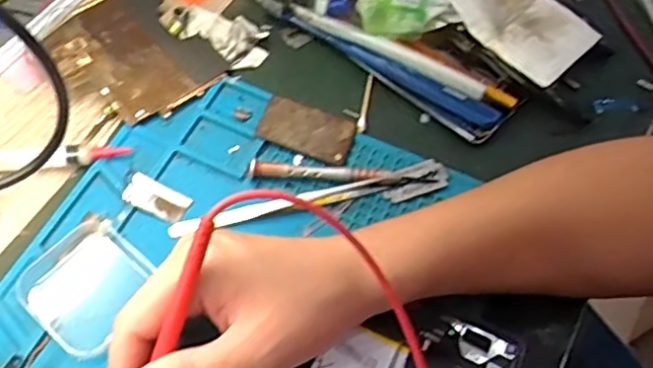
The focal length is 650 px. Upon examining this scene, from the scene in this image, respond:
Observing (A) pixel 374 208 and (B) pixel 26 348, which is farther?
(A) pixel 374 208

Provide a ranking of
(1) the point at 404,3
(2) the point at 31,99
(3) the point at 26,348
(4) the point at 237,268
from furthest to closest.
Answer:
(1) the point at 404,3
(2) the point at 31,99
(3) the point at 26,348
(4) the point at 237,268

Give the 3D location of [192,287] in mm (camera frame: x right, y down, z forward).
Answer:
(-57, 44, 274)

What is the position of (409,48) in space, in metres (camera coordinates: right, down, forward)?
(0.056, -0.093, 0.456)

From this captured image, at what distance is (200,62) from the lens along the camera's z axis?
1.482 feet

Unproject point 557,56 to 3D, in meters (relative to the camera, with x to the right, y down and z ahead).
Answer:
(0.156, -0.087, 0.464)

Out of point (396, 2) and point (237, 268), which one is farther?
point (396, 2)

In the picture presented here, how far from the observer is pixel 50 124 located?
1.399ft

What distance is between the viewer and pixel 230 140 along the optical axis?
421mm

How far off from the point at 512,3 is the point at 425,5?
0.202 feet

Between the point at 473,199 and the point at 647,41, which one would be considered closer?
the point at 473,199

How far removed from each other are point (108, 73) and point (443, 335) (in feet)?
0.89

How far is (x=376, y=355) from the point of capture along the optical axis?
34.7 centimetres

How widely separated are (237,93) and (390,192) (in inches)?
4.93

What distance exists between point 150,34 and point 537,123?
27.5cm

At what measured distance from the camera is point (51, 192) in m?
0.39

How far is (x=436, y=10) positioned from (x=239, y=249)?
26.3 cm

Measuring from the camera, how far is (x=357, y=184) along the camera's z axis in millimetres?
406

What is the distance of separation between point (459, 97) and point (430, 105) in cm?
1.9

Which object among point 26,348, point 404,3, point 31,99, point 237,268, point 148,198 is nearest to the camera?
point 237,268

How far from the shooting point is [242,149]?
41.6 cm

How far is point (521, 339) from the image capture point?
36.0 centimetres

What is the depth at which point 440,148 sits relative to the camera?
0.43 metres
